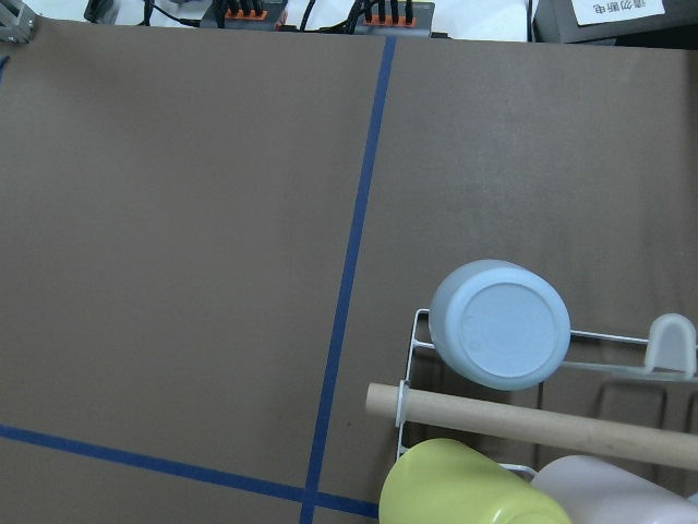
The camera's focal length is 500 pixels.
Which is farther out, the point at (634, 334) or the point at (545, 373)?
the point at (634, 334)
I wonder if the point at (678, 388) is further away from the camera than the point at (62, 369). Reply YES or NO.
NO
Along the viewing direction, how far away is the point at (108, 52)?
507 mm
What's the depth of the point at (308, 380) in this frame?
401 mm
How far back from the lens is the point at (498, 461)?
365 mm
